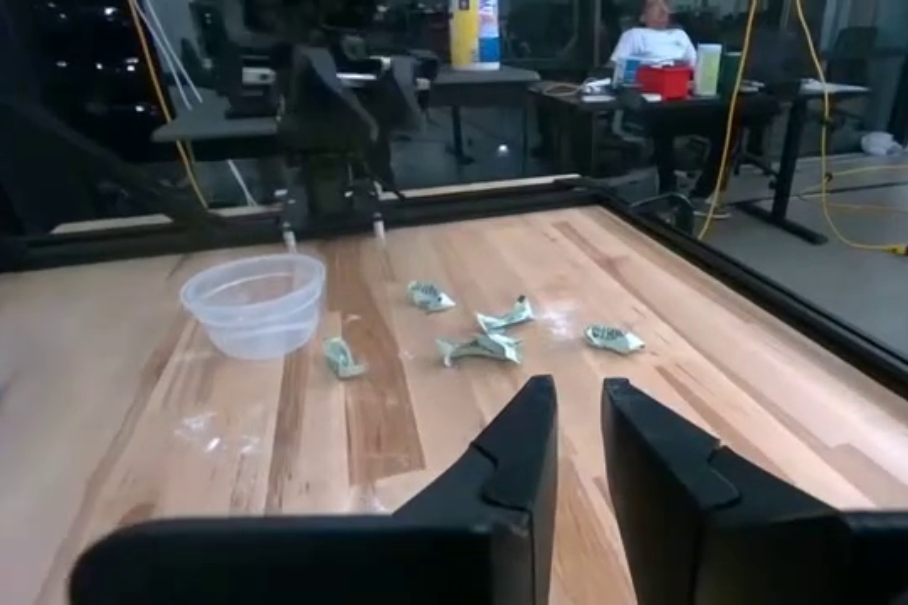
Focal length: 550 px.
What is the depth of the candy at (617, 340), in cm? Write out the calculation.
Physical size ≈ 4.7 cm
Endpoints: (586, 332), (643, 347)
Size in the image = √((643 − 586)² + (347 − 332)²) = 59 px
Depth = focal length × physical size ÷ size in the image = 550 × 4.7 ÷ 59 = 43.8 cm
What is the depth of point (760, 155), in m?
3.614
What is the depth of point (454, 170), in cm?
352.8
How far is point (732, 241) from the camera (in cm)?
298.7
